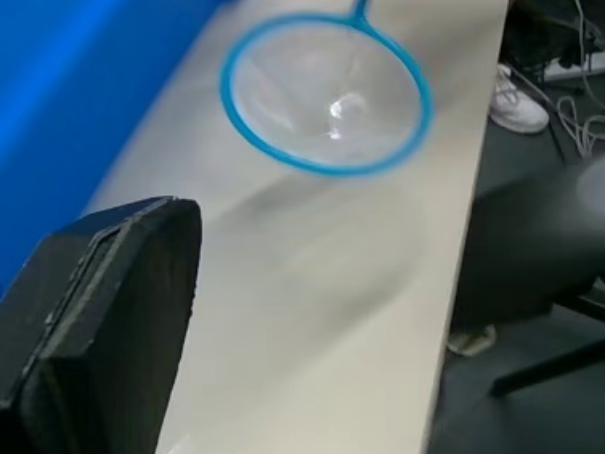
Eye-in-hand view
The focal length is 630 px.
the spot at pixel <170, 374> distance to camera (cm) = 8.4
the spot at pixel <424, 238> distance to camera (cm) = 26.5
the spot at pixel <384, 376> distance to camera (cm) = 22.5
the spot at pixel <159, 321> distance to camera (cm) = 7.9
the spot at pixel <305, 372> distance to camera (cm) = 22.4
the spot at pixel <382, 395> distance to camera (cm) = 22.0
